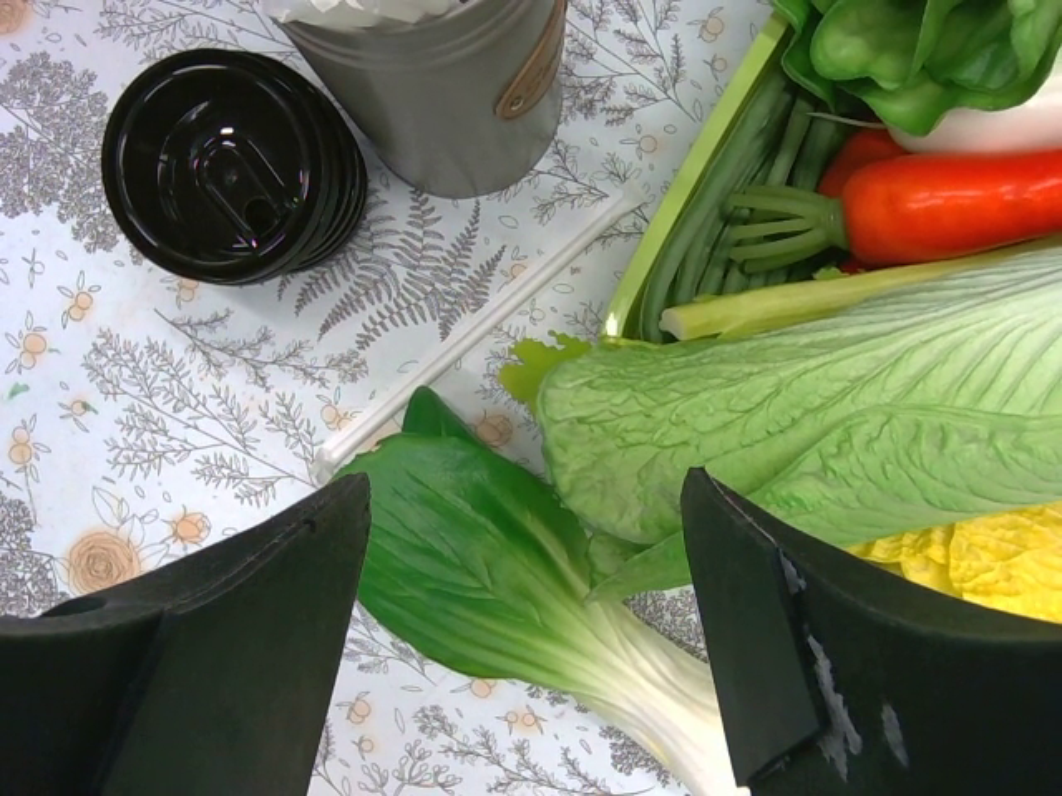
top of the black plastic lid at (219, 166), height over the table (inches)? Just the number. 3.7
